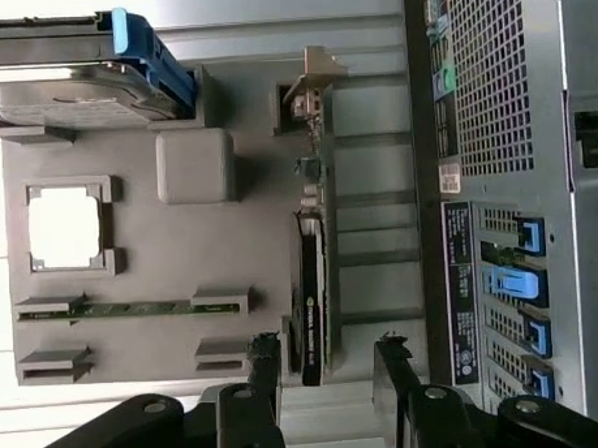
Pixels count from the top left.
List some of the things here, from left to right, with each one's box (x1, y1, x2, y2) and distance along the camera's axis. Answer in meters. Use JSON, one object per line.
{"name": "gray component holder", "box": [3, 61, 309, 383], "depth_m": 0.340}
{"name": "gray component holder", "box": [14, 294, 87, 323], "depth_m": 0.314}
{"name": "gray component holder", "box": [17, 348, 91, 385], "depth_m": 0.315}
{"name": "gray component holder", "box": [25, 176, 124, 277], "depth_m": 0.326}
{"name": "gray component holder", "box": [146, 65, 223, 132], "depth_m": 0.315}
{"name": "gray plastic block", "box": [156, 129, 236, 206], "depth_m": 0.198}
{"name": "gray component holder", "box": [190, 288, 251, 315], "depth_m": 0.318}
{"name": "gray component holder", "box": [194, 337, 251, 376], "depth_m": 0.320}

